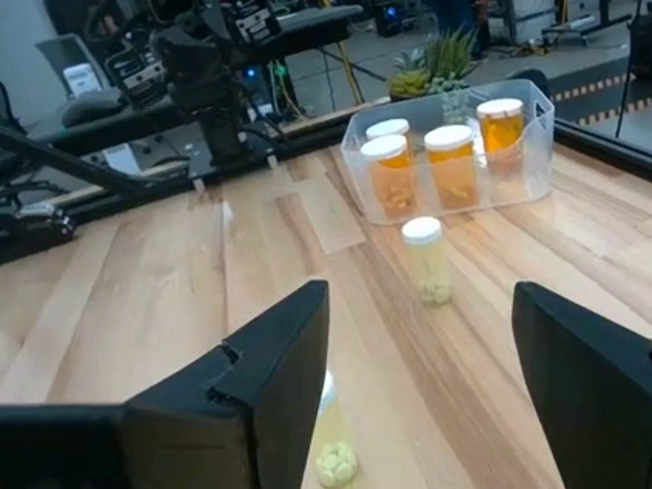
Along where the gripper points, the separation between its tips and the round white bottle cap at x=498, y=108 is 42.4 cm.
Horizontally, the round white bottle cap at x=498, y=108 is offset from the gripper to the right.
